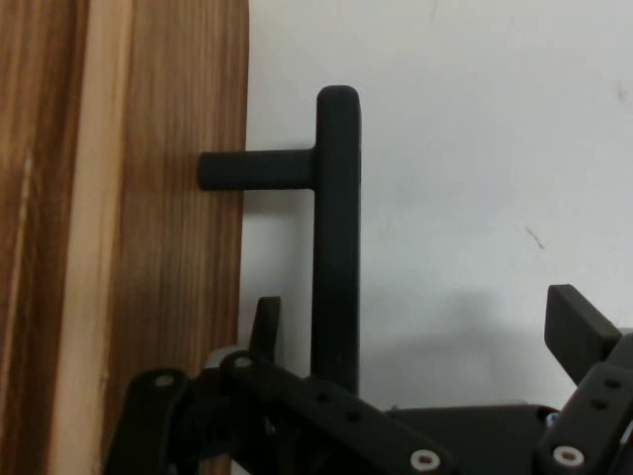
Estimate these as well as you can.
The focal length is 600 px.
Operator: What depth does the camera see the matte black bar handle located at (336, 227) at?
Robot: 18.7cm
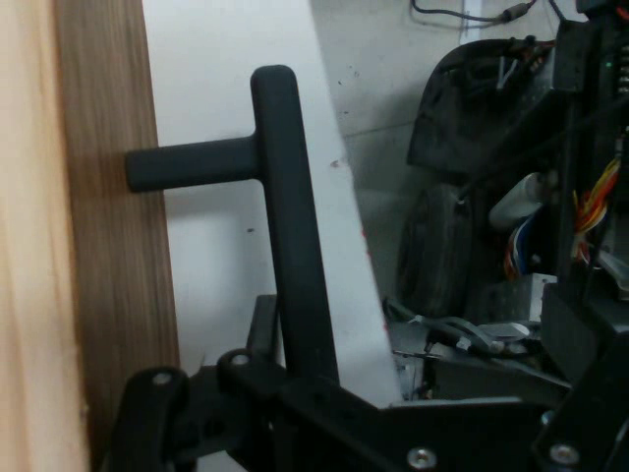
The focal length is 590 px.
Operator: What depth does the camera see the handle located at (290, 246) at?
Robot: 18.1cm
